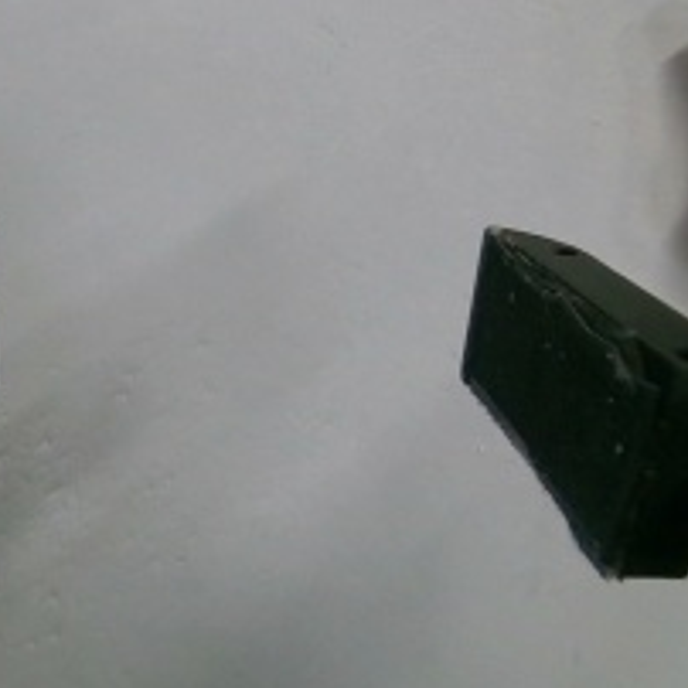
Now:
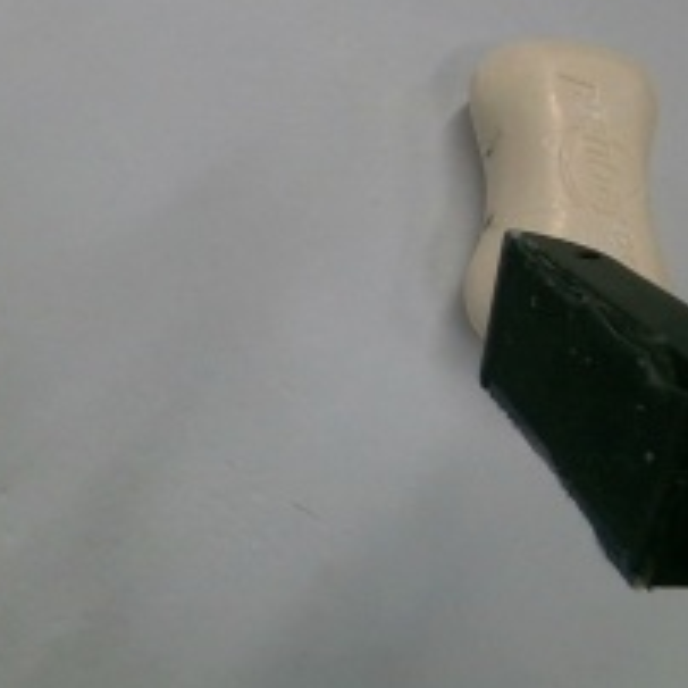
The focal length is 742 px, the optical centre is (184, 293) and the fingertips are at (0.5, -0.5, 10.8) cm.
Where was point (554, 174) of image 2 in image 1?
out of view
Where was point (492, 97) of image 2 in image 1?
out of view
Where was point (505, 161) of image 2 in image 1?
out of view
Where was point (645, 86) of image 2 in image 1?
out of view
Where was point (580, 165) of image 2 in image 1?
out of view
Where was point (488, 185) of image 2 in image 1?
out of view
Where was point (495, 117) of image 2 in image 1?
out of view
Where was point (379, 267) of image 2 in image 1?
[602, 184]
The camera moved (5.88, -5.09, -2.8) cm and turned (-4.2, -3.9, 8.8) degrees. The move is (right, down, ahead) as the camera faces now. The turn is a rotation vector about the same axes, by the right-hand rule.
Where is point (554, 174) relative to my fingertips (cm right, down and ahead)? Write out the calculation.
Same point in image 1: out of view, so can't triangulate
Depth ≈ 18.7 cm
Right of the camera = (x − centre x) × depth / focal length = (554 − 184) × 18.7 / 742 = 9.3 cm
Down from the camera = (y − centre y) × depth / focal length = (174 − 293) × 18.7 / 742 = -3.0 cm
Offset = (right, down, depth) − fingertips = (9.3, -3.0, 18.7) − (0.5, -0.5, 10.8) = (8.8, -2.5, 7.9) cm
Would the fingertips close on that exact spot? no
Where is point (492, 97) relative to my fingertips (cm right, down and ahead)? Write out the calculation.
Same point in image 1: out of view, so can't triangulate
Depth ≈ 20.3 cm
Right of the camera = (x − centre x) × depth / focal length = (492 − 184) × 20.3 / 742 = 8.4 cm
Down from the camera = (y − centre y) × depth / focal length = (97 − 293) × 20.3 / 742 = -5.4 cm
Offset = (right, down, depth) − fingertips = (8.4, -5.4, 20.3) − (0.5, -0.5, 10.8) = (7.9, -4.9, 9.5) cm
Would the fingertips close on that exact spot? no
